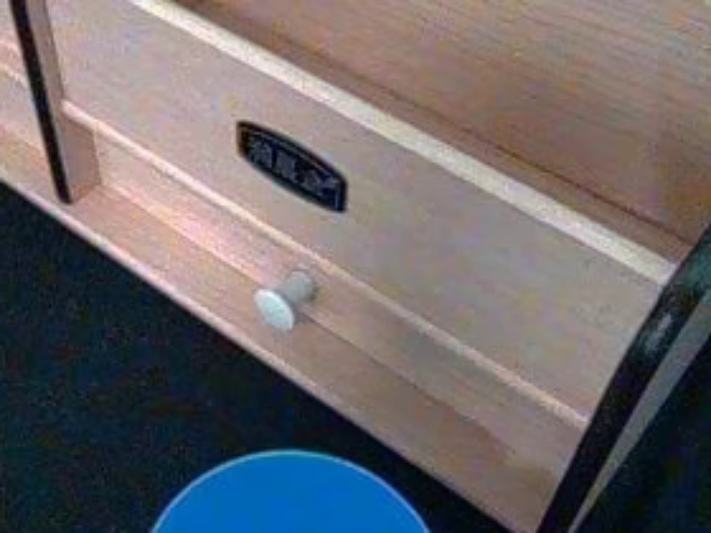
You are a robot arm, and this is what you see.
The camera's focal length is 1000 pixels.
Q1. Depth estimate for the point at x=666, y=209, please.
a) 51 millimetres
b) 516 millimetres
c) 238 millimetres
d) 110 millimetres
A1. c

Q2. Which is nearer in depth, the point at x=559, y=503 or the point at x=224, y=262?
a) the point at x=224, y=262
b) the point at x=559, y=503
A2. b

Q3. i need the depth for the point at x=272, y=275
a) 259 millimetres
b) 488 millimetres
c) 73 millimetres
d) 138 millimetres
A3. a

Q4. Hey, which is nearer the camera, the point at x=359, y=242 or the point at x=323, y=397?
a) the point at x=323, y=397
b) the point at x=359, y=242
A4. b

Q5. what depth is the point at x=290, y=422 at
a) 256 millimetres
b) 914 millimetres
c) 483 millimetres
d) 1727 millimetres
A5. a

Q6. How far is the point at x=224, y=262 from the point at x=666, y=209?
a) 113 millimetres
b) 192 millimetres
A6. a

